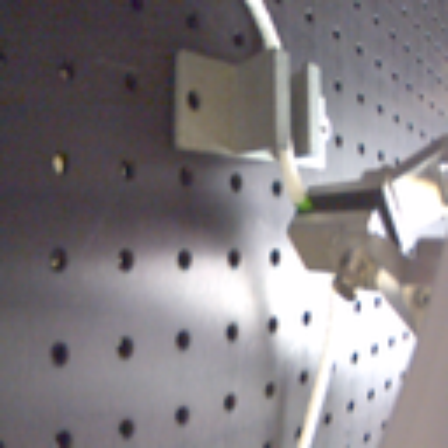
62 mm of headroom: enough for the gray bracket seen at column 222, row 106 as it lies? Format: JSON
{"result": true}
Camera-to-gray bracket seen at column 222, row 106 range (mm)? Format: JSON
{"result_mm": 150}
